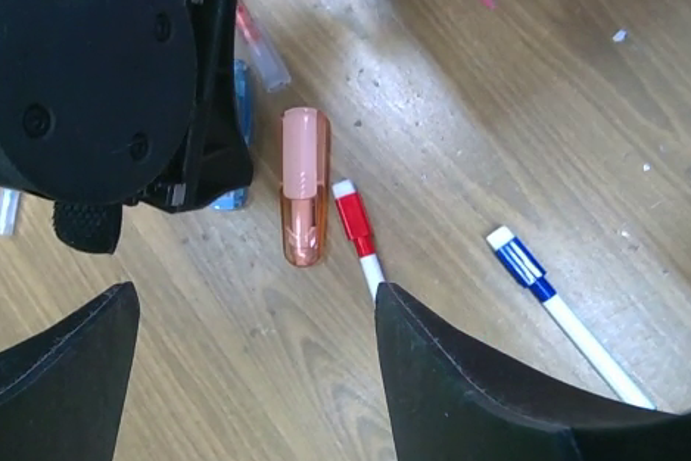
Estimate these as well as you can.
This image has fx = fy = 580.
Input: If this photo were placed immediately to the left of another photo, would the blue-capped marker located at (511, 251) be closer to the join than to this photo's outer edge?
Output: yes
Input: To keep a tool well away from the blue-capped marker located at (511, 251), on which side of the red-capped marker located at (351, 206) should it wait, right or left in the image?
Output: left
